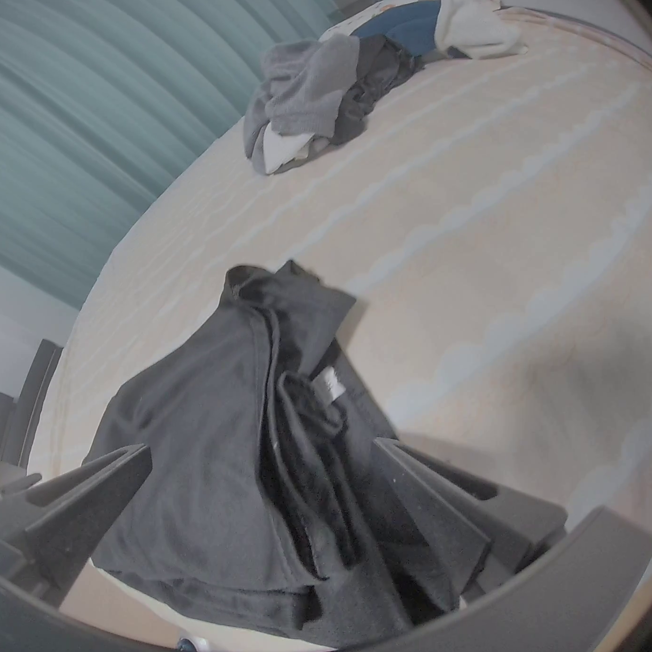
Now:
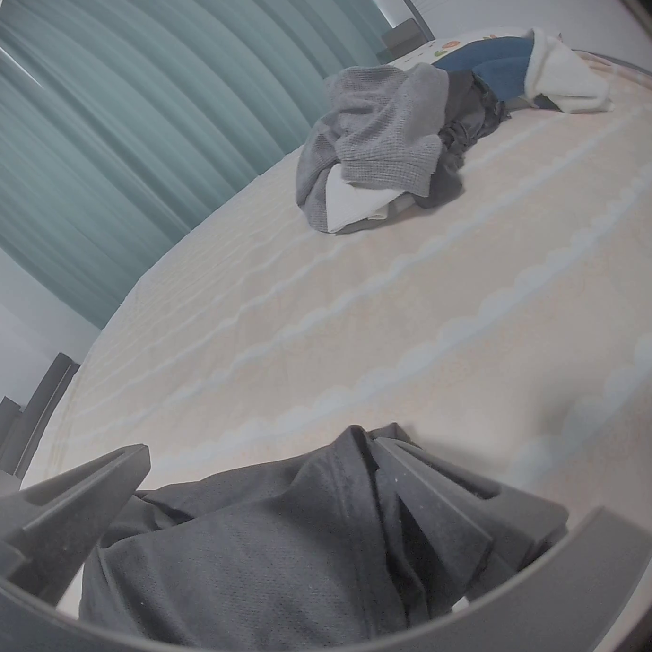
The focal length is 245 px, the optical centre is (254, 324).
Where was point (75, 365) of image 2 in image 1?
[59, 348]
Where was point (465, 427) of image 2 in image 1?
[340, 257]
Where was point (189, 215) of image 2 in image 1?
[155, 185]
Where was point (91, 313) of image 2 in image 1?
[67, 296]
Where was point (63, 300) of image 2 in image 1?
[39, 288]
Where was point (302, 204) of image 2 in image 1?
[250, 156]
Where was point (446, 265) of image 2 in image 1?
[340, 178]
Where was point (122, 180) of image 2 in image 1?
[85, 158]
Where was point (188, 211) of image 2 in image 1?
[154, 182]
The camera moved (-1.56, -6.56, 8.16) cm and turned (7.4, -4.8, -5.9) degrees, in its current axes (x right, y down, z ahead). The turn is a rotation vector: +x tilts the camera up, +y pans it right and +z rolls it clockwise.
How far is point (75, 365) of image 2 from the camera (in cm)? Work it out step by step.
In image 1: (59, 348)
Lens distortion: too large to triangulate
Estimated depth ~ 206.0 cm
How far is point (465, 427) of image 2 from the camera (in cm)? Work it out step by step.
In image 1: (340, 257)
Lens distortion: too large to triangulate
Estimated depth ~ 8.4 cm
